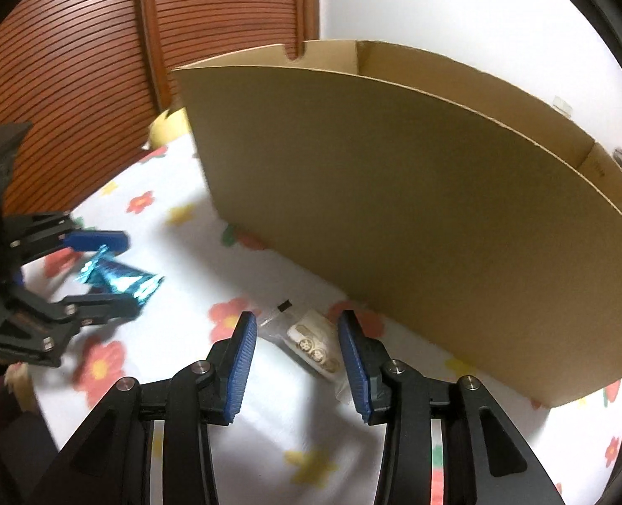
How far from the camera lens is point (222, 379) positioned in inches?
2.67

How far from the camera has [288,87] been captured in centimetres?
7.1

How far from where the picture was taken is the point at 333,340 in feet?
0.356

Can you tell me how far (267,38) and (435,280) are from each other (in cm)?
108.6

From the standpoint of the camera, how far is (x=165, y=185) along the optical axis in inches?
8.92

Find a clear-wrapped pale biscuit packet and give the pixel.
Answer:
[313,344]

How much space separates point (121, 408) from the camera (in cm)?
4.6

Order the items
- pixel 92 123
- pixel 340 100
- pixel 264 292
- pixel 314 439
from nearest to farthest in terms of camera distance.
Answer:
pixel 340 100, pixel 314 439, pixel 264 292, pixel 92 123

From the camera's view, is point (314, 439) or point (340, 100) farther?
point (314, 439)

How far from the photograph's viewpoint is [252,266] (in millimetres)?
165

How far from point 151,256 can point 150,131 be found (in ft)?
1.644

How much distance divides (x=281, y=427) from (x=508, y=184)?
13.1 centimetres

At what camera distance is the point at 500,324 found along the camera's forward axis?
8.2 cm

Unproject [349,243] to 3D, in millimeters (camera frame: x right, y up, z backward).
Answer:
(17, 4, -112)

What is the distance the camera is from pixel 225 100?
91 millimetres

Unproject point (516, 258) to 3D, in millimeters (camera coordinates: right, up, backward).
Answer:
(64, -2, -61)

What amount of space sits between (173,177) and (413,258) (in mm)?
246

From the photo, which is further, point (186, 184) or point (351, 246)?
point (186, 184)
